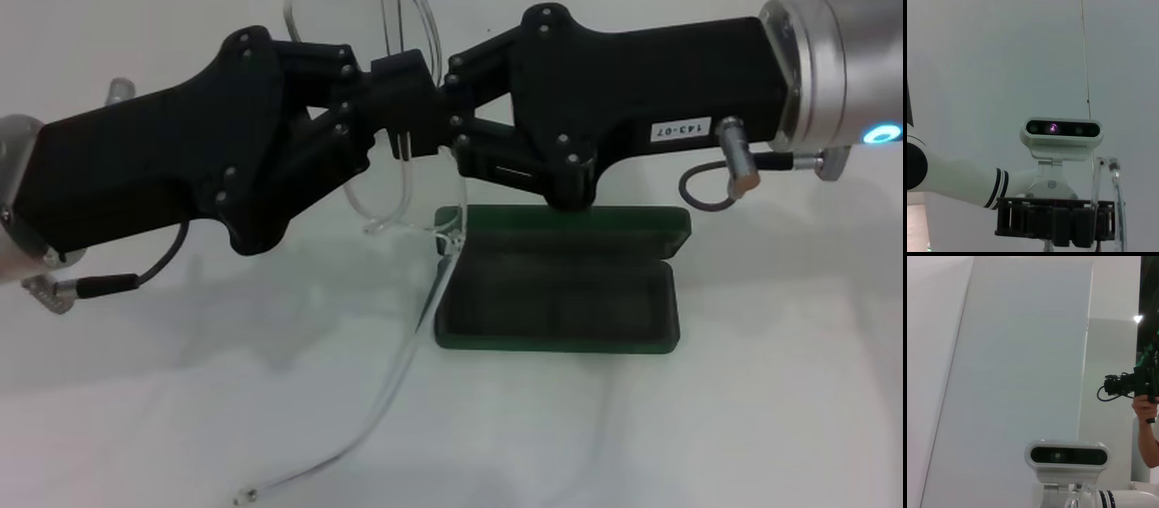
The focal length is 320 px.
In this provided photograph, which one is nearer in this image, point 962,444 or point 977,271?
point 962,444

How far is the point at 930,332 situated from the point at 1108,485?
135.1 centimetres

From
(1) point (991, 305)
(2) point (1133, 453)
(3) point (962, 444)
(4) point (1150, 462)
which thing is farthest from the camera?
(2) point (1133, 453)

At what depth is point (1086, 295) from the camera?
3.290 ft

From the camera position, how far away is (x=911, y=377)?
29.53 inches

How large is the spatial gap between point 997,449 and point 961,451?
0.096 meters

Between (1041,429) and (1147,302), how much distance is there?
14.382ft

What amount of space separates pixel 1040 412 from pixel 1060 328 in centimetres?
27.0

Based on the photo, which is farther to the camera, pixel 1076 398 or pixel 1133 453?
pixel 1133 453

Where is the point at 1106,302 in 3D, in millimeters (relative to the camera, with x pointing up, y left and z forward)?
(560, -515, 2255)

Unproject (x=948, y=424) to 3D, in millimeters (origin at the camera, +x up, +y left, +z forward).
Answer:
(-118, 232, 889)

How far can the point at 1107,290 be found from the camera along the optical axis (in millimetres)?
2281

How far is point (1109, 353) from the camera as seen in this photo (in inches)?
84.12

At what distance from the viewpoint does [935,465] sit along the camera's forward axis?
0.855 m

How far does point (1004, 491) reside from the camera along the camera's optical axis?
82.4 centimetres

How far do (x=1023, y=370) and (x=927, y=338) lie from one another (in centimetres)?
27.4

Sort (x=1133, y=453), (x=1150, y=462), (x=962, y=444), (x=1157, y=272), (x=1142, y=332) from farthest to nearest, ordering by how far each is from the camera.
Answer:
(x=1142, y=332) → (x=1157, y=272) → (x=1133, y=453) → (x=1150, y=462) → (x=962, y=444)

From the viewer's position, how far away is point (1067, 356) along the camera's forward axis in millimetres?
933

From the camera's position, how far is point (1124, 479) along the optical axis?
1772 millimetres

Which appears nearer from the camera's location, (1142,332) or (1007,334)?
(1007,334)

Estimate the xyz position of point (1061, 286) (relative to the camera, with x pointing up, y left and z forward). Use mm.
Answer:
(304, -92, 1018)

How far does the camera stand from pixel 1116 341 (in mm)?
2160

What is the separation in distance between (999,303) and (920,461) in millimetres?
519
